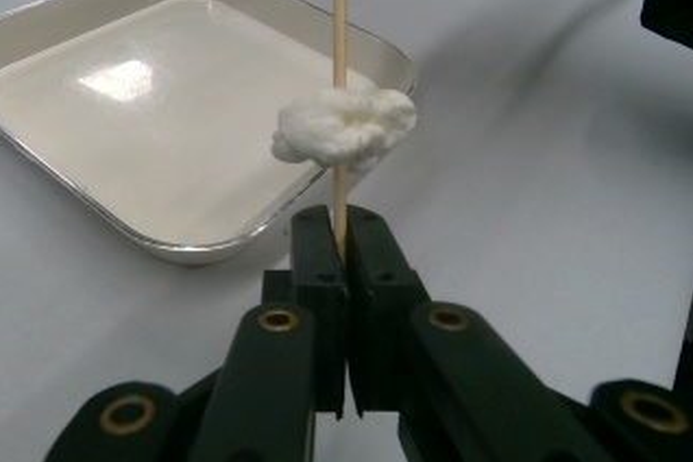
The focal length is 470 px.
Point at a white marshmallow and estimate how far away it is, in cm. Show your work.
Location: (343, 125)
Edges: (343, 161), (345, 90)
Size in pixels = sqrt((345 - 343)^2 + (161 - 90)^2) = 71 px
Actual size ≈ 1.2 cm
Depth = focal length * actual size / size in pixels = 470 * 1.2 / 71 = 7.9 cm
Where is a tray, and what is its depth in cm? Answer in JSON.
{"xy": [134, 77], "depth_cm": 20.6}
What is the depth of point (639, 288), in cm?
16.7
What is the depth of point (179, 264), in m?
0.151
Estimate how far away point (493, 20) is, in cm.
28.5
